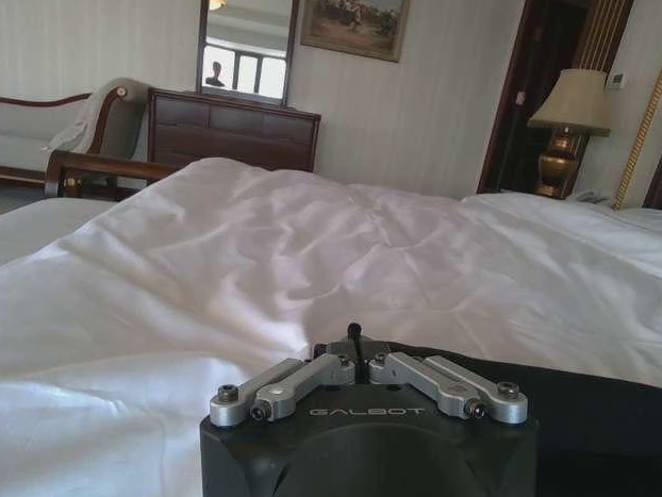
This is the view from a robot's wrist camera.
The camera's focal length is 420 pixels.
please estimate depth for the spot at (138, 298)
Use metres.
0.360 m, roughly.

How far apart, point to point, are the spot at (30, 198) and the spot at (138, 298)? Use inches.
Looks like 121.8 in.

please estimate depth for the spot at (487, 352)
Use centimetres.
Close to 42.0 cm.

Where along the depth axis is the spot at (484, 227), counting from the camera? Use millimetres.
It's roughly 1103 mm from the lens.

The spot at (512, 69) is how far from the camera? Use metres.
Roughly 3.447 m.

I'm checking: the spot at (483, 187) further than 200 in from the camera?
No

